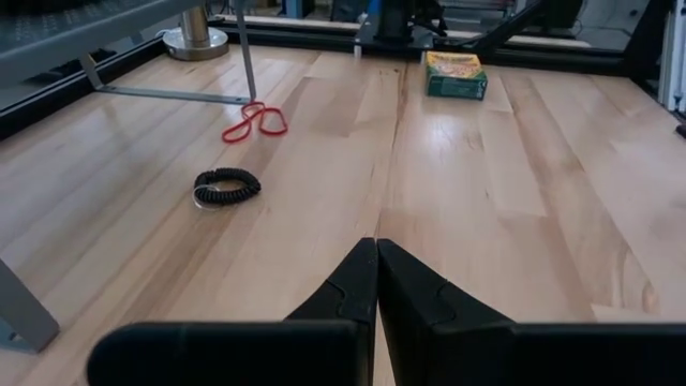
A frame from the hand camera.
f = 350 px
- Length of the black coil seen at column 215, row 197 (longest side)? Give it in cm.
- 5.4 cm.
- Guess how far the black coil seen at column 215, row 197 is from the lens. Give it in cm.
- 27.5 cm.
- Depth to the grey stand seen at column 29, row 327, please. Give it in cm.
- 17.5 cm.
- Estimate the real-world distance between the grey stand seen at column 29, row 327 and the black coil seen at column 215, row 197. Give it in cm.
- 13.3 cm.
